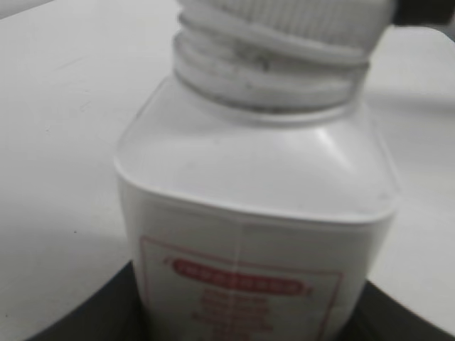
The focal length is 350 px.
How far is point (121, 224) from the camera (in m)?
0.173
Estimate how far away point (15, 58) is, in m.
0.323
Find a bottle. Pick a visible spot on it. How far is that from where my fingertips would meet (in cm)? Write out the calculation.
Where the fingertips would meet: at (235, 262), depth ≈ 12.0 cm
Bottle: at (259, 192), depth ≈ 19.4 cm
Ahead = object depth − fingertip depth = 19.4 − 12.0 = 7.4 cm
Right of the fingertips ≈ 1.5 cm
Down from the fingertips ≈ -1.7 cm
Distance = √(ahead² + right² + down²) = √(7.4² + 1.5² + (-1.7)²) = 7.7 cm
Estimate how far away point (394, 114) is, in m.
0.289
